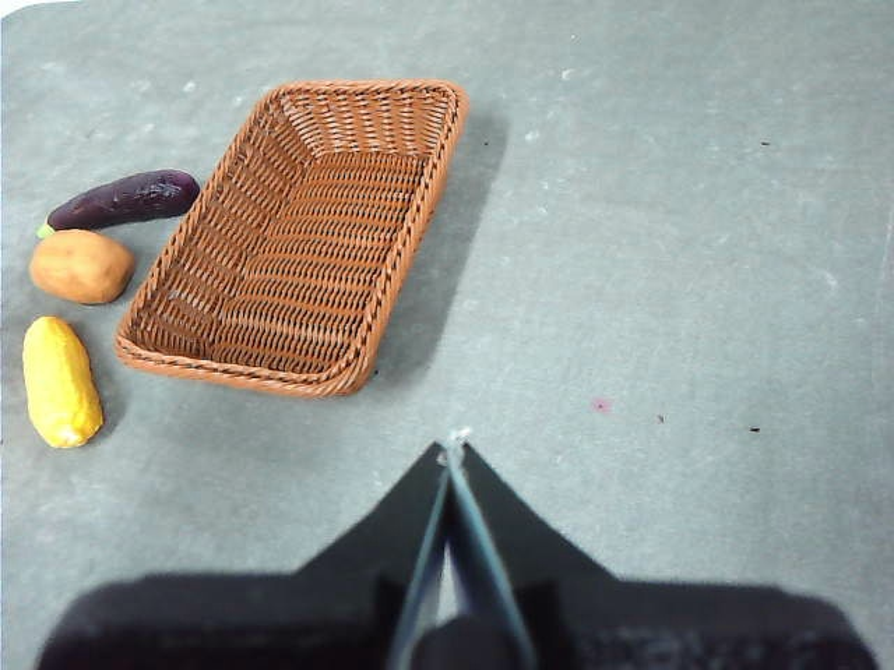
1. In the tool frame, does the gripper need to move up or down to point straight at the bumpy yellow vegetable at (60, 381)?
down
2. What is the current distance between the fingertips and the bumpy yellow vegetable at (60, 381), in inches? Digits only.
17.0
